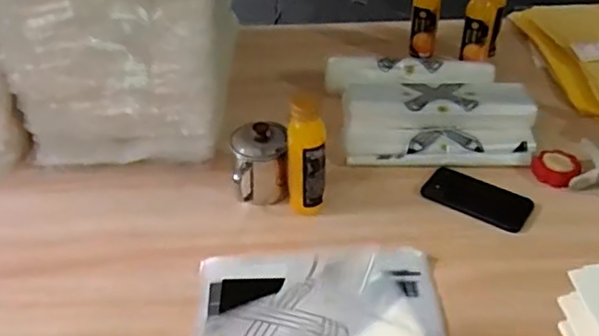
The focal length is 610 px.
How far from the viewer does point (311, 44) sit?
3.997 ft

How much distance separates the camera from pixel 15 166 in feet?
2.995

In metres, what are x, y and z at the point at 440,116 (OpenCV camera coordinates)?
(0.216, -0.079, 0.932)

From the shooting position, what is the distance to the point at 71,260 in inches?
31.44

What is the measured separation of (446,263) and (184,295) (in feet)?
1.097

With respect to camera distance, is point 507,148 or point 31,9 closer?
point 31,9

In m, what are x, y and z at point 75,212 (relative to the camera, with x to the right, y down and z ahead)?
(-0.318, 0.064, 0.861)

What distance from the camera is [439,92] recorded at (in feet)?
3.160

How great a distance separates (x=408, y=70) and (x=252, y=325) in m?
0.638

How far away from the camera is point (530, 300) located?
729 millimetres

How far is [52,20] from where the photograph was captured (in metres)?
0.746

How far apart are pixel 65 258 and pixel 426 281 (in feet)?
1.548

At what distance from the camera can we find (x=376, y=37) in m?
1.215

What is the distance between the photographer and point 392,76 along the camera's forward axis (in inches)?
41.38

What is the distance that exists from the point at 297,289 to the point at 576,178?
0.510 m

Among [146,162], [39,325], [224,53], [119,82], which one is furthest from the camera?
[224,53]

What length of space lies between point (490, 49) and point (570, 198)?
0.376 meters

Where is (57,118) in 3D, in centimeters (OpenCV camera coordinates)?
(-34.6, -7.1, 86.8)

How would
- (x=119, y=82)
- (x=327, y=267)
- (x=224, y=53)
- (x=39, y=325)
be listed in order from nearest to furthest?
(x=327, y=267) → (x=39, y=325) → (x=119, y=82) → (x=224, y=53)

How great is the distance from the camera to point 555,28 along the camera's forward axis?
47.34 inches

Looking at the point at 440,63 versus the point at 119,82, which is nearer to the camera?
the point at 119,82

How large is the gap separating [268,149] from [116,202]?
23.2 cm

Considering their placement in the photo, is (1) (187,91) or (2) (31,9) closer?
(2) (31,9)
